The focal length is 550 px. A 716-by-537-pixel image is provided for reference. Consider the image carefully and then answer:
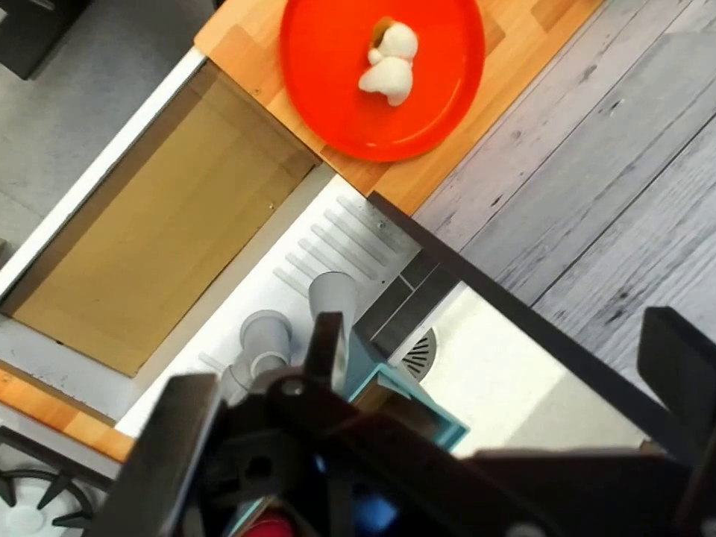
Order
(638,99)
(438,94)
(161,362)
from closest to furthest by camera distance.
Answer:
(638,99) < (438,94) < (161,362)

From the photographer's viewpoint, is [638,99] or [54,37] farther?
[54,37]

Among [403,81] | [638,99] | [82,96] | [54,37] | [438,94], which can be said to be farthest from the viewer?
[82,96]

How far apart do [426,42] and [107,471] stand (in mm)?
482

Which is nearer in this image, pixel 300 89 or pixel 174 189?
pixel 300 89

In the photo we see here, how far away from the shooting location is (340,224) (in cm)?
51.2

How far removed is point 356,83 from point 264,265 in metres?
0.181

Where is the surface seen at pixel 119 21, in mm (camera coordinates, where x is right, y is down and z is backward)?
(-376, -393, -902)

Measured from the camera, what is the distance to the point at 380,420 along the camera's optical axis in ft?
0.314

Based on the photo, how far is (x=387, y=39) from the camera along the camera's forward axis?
430 millimetres

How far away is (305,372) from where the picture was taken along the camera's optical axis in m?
0.123

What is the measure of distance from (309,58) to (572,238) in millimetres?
255

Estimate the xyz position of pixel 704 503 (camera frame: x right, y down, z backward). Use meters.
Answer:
(0.047, 0.032, -0.071)

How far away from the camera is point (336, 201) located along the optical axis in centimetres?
50.5

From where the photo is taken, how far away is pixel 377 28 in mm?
435

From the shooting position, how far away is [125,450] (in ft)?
1.763

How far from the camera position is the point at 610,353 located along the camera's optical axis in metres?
0.258

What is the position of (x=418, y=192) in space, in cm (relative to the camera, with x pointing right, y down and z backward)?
(5.8, -7.2, -51.4)

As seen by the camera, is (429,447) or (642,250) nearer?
(429,447)

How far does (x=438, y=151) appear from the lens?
50.7 centimetres

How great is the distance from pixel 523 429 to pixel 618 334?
112.2 centimetres

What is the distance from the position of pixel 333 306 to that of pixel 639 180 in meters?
0.208

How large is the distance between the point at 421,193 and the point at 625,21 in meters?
0.226
